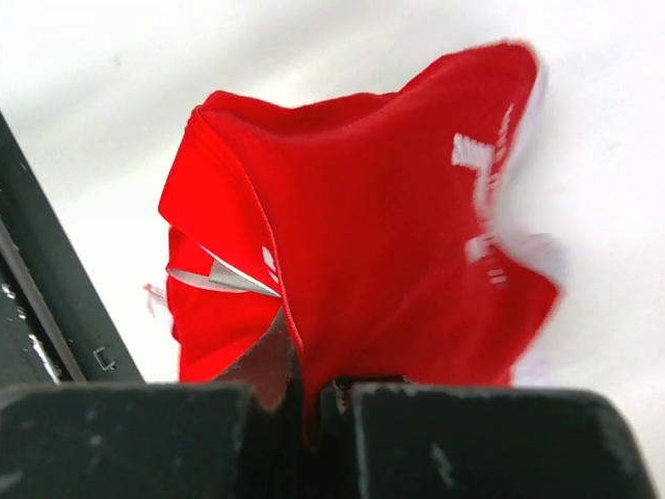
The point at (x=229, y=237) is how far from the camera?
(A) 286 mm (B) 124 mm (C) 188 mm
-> (B)
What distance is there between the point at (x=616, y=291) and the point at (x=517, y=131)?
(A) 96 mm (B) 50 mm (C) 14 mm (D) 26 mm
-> (A)
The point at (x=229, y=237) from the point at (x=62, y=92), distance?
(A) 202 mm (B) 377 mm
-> (A)
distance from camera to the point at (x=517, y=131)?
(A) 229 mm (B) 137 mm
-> (A)
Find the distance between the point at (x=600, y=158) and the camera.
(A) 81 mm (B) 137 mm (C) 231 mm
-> (C)
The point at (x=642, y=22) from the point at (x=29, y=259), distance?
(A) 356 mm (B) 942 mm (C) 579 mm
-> (A)
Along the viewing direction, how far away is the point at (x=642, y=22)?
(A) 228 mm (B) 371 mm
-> (A)
